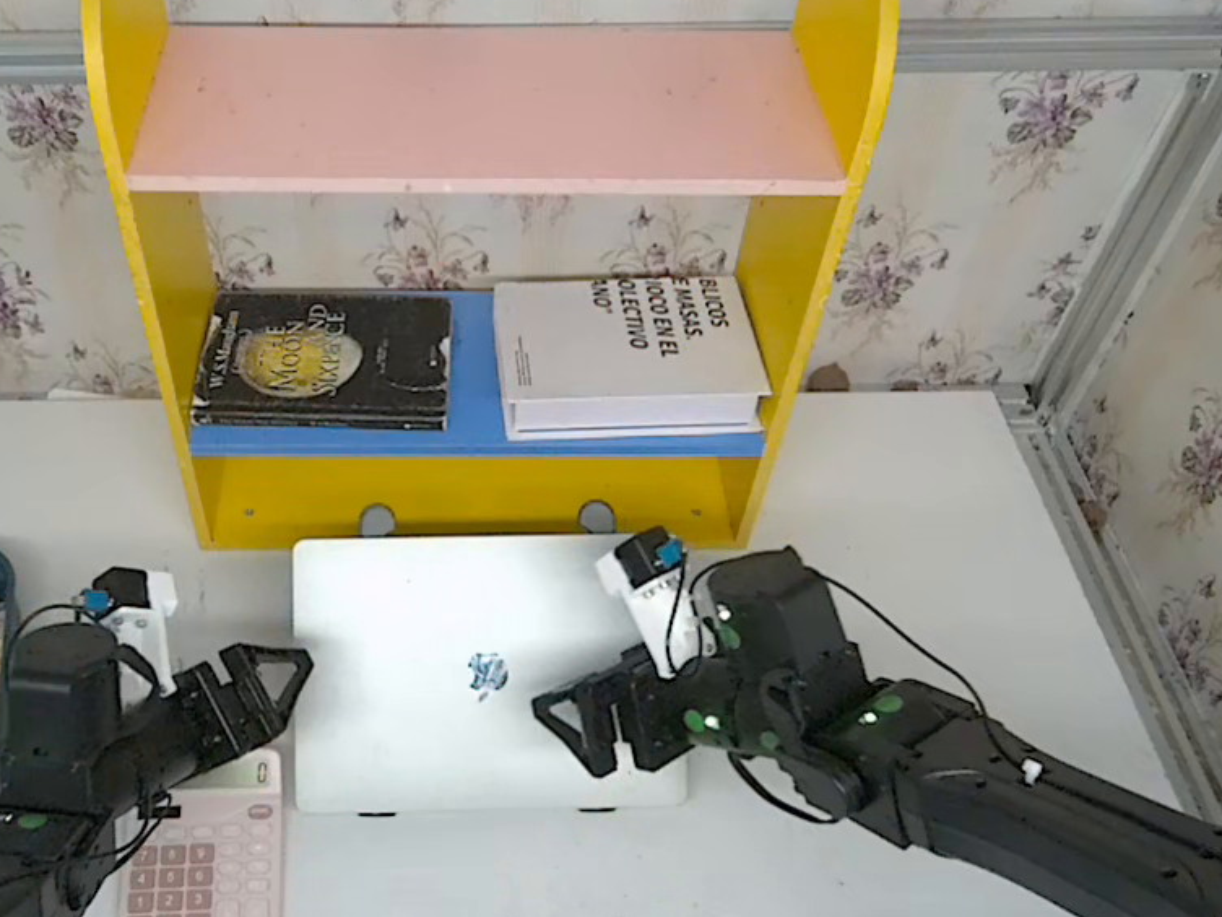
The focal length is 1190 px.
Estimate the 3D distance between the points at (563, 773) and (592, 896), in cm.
9.9
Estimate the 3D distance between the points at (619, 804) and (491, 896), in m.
0.126
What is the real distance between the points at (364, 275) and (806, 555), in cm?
50.3
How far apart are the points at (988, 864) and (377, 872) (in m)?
0.471
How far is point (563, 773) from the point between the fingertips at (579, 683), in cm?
7.8
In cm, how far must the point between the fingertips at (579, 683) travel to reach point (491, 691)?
8.8
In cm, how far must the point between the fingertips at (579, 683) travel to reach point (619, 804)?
13.8
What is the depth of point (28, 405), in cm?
124.5
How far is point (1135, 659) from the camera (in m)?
1.059
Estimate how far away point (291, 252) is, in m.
1.155
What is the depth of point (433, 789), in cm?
88.8
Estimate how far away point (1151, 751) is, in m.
0.977
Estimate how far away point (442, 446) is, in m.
0.994
